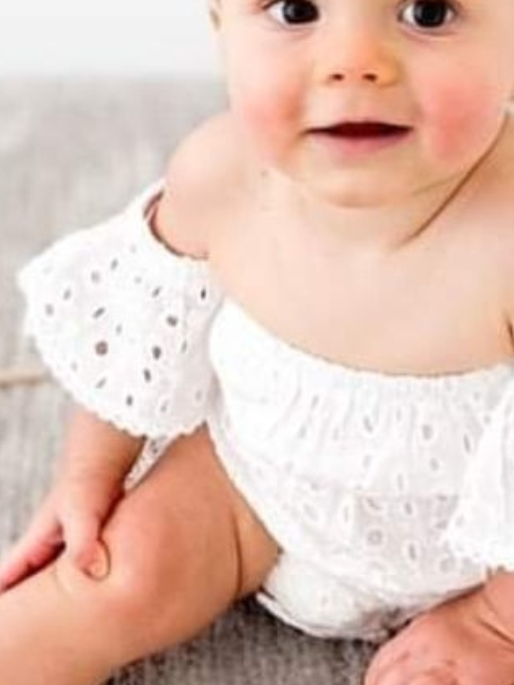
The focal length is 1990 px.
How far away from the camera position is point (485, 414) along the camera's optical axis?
35.3 inches

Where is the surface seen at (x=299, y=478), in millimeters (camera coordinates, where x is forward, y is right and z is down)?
(937, 20, 64)

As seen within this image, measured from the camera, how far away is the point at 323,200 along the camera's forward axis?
845mm

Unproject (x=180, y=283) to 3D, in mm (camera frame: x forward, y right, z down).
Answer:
(966, -37, -29)

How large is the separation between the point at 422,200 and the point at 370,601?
0.22 meters

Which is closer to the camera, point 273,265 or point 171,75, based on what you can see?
point 273,265

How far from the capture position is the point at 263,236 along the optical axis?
0.92m

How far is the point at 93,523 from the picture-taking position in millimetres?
989

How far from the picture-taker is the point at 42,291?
0.99 metres

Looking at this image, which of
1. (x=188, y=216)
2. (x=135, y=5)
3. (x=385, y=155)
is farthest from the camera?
(x=135, y=5)

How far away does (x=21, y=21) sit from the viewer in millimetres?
1534

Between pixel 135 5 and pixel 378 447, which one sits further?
pixel 135 5

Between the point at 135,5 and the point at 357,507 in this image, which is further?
the point at 135,5

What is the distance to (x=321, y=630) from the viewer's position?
40.2 inches

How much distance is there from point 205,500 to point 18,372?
27 centimetres

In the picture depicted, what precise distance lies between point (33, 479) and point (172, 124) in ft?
1.39

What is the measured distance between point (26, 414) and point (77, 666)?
0.27 metres

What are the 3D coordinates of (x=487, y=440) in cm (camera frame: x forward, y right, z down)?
(88, 10, 4)

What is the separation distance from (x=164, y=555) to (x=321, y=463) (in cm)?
11

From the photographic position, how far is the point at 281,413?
3.03 feet

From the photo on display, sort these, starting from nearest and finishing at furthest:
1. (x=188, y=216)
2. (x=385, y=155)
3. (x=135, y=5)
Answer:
(x=385, y=155) → (x=188, y=216) → (x=135, y=5)

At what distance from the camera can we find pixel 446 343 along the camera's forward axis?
0.88 m

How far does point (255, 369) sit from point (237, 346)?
0.06 feet
